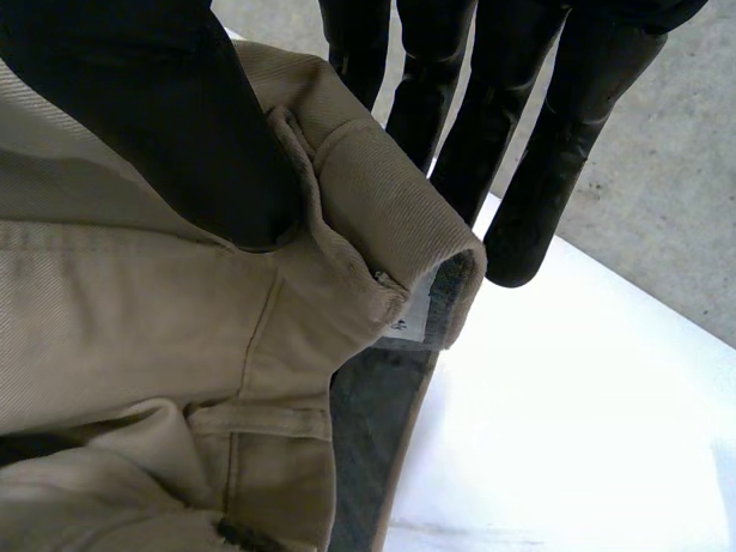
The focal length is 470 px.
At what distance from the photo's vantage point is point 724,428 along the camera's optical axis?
37.6 cm

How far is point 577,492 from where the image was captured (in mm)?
246

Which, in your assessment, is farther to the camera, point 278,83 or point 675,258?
point 675,258

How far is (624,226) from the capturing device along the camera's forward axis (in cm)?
57.9

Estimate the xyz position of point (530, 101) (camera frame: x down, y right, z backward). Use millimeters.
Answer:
(-219, 204, -588)

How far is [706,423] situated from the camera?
1.209 feet

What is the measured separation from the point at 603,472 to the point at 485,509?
98mm

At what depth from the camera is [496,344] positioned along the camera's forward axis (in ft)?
1.076

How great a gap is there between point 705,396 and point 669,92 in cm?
32.8

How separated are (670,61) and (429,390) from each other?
19.20 inches

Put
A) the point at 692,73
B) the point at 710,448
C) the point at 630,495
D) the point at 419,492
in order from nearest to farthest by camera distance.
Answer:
1. the point at 419,492
2. the point at 630,495
3. the point at 710,448
4. the point at 692,73

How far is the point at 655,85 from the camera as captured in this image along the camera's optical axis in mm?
522

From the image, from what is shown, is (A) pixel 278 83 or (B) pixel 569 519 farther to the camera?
(B) pixel 569 519

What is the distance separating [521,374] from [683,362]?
248mm

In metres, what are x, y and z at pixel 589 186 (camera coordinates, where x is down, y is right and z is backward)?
(-0.112, 0.275, -0.585)

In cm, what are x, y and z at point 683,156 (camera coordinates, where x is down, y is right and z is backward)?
(-13.5, 35.6, -52.8)

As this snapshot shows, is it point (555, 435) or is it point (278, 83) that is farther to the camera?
point (555, 435)

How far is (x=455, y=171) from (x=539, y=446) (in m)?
0.196

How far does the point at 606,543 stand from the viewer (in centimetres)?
22.8

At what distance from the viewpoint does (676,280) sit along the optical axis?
22.37 inches

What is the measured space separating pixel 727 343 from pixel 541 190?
59.7 cm

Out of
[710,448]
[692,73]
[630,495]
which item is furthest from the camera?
[692,73]

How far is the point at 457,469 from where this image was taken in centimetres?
22.5
